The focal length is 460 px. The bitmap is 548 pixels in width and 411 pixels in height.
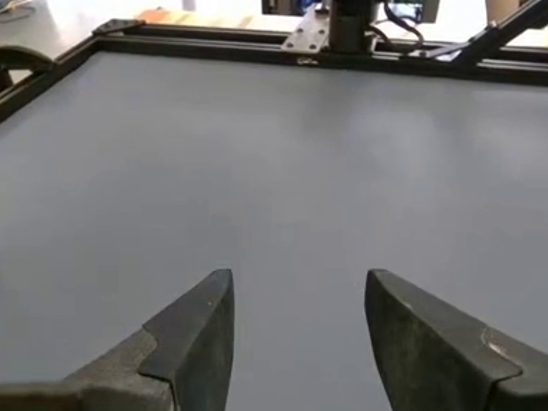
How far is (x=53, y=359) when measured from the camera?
0.929 ft

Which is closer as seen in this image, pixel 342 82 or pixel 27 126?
pixel 27 126

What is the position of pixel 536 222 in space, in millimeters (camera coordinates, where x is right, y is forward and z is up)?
(208, 367, -14)

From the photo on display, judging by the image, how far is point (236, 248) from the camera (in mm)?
355

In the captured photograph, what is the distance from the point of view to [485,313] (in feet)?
0.99

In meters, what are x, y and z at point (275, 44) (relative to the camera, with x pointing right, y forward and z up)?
(0.001, 0.629, 0.222)

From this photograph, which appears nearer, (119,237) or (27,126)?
(119,237)

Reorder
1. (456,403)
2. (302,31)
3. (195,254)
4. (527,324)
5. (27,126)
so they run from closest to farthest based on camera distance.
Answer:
(456,403), (527,324), (195,254), (27,126), (302,31)

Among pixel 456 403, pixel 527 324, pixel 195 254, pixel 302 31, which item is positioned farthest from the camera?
pixel 302 31

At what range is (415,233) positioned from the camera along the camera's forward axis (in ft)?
1.19

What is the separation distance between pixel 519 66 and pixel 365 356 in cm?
43.5

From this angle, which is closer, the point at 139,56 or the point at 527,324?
the point at 527,324

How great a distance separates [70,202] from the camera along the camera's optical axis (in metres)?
0.40

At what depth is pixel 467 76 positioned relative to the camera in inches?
22.01

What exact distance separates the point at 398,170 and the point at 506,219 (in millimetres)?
101

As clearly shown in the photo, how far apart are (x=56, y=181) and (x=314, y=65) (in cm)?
35.4

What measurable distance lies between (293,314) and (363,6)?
0.41 meters

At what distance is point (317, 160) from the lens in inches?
17.43

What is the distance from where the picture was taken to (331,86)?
1.853 ft

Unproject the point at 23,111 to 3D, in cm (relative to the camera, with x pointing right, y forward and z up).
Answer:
(-30.5, 54.0, 11.4)

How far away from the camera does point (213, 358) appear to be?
8.0cm

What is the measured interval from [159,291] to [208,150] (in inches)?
7.14
